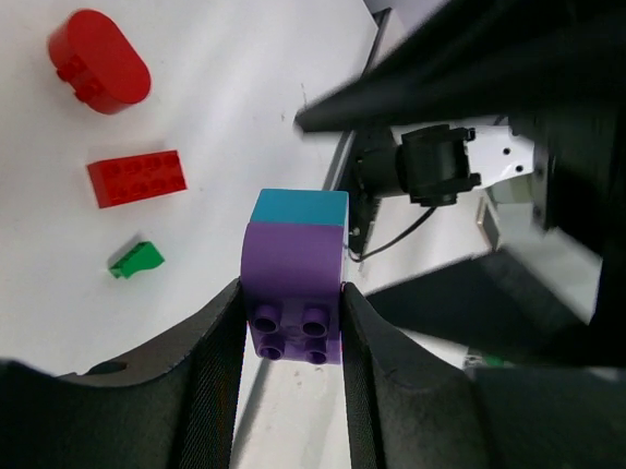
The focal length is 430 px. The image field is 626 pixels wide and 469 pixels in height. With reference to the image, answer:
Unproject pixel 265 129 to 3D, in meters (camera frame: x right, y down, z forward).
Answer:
(-0.048, -0.106, 0.431)

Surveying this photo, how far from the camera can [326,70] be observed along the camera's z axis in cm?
51.8

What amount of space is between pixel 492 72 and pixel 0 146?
0.28m

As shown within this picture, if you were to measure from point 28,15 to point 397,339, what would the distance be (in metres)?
0.31

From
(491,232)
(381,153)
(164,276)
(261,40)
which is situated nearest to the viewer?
(164,276)

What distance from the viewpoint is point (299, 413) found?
441mm

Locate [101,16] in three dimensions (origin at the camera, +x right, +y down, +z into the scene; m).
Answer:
(-0.137, -0.141, 0.274)

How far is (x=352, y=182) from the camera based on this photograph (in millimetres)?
526

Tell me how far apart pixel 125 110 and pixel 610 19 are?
30.4 centimetres

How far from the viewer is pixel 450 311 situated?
172 mm

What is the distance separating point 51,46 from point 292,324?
10.17 inches

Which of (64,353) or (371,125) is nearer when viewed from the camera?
(371,125)

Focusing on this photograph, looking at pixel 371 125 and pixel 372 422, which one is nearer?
pixel 372 422

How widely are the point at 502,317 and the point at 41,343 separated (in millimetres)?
265

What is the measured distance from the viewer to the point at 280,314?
137 millimetres

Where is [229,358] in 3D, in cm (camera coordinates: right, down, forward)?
(-2.2, 3.2, 11.0)

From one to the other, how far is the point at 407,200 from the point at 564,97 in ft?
1.94

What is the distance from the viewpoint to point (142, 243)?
313 mm

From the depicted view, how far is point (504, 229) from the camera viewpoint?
111.2 cm

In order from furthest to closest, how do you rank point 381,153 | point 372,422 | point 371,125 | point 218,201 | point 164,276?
point 381,153, point 218,201, point 164,276, point 371,125, point 372,422

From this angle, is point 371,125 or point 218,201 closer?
point 371,125

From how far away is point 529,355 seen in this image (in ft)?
0.49

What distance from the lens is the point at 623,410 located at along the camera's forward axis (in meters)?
0.03
